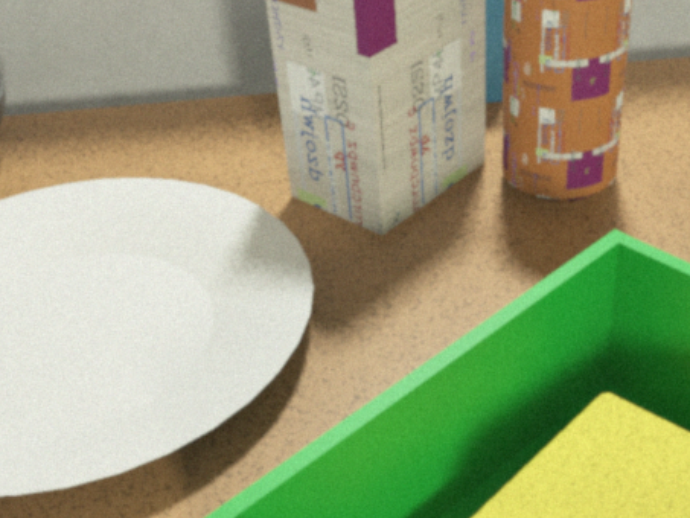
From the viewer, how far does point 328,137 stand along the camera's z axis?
1.796 feet

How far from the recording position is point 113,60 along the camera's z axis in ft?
2.48

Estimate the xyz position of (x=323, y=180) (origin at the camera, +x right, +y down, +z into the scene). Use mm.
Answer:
(-11, -41, 567)

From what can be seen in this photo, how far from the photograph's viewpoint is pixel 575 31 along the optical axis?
50.6cm

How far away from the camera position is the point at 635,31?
76.0cm

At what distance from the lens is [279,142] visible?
0.65 metres

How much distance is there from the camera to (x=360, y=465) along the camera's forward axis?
346mm

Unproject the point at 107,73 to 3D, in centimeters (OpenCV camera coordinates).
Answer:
(-16.7, -13.0, 76.3)

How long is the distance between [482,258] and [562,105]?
0.09m

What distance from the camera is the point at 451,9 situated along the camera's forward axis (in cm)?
53.3

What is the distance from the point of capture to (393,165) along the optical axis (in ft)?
1.78

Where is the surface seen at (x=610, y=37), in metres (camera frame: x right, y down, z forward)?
(0.127, -0.106, 0.513)

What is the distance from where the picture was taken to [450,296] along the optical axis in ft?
1.67
